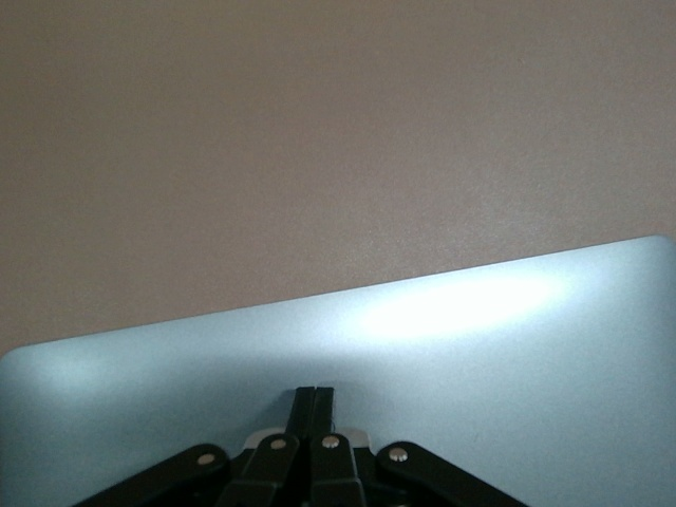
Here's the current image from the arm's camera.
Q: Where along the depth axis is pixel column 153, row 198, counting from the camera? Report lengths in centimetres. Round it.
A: 19 cm
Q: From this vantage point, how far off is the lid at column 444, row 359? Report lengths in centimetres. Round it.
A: 18 cm
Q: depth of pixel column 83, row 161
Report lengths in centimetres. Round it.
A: 19 cm
